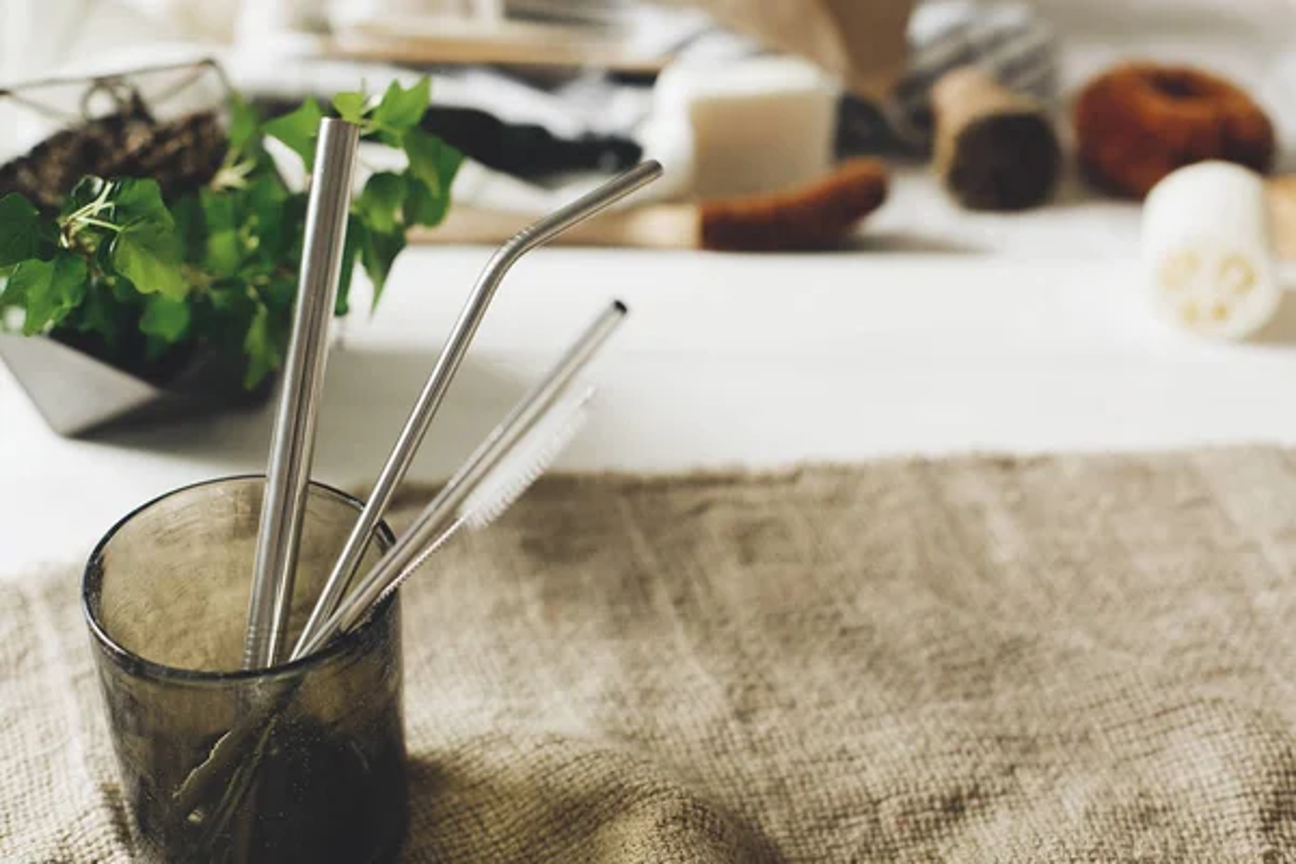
The overall length of the brown round sponge works out to 3.5 inches.
Measured across, the white brush bristle at <515, 471> comes to 0.4 inches.
The straight-line distance between the metal straw at <301, 396> and the brown round sponge at <1165, 126> is 20.6 inches.
